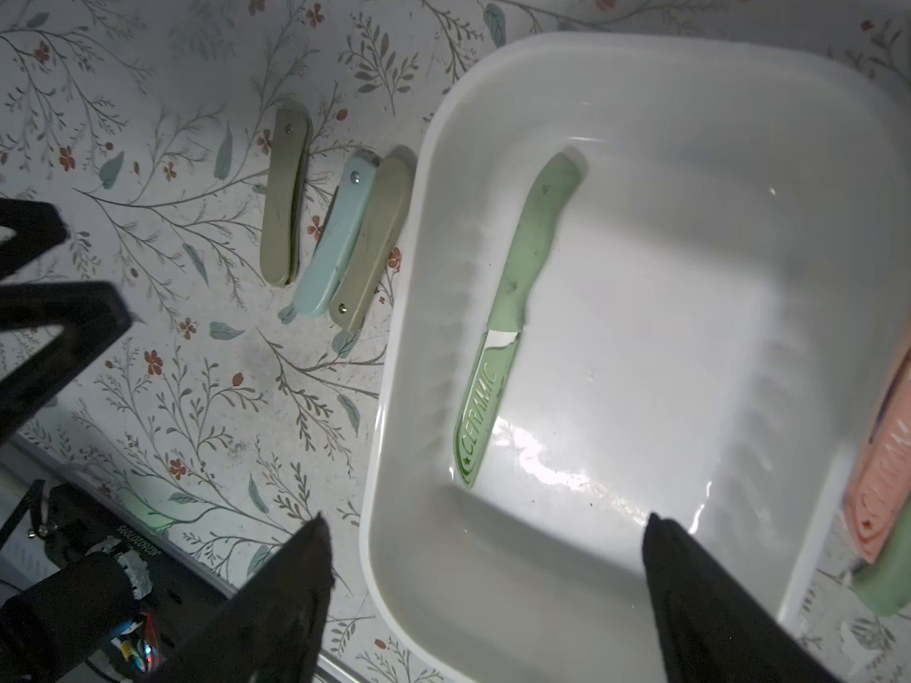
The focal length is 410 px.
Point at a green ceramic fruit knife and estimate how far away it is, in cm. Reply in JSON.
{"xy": [560, 176], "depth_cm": 20.4}
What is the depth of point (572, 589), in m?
0.21
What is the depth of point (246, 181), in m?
0.27
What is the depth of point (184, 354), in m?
0.30
